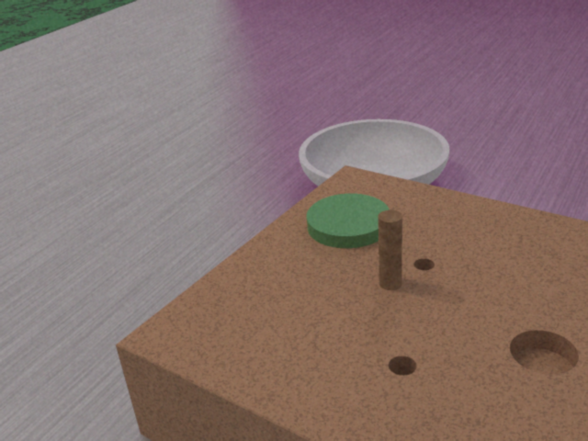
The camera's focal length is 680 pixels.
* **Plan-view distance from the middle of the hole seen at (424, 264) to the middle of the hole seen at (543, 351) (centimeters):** 6.7 centimetres
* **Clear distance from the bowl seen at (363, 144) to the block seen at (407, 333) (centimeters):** 2.3 centimetres
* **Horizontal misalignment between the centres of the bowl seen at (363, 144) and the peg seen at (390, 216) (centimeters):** 18.3 centimetres
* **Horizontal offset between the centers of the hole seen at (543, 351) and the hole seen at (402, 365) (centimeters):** 5.1 centimetres
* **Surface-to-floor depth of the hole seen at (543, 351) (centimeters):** 0.9 centimetres
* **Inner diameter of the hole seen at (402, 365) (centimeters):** 1.0 centimetres
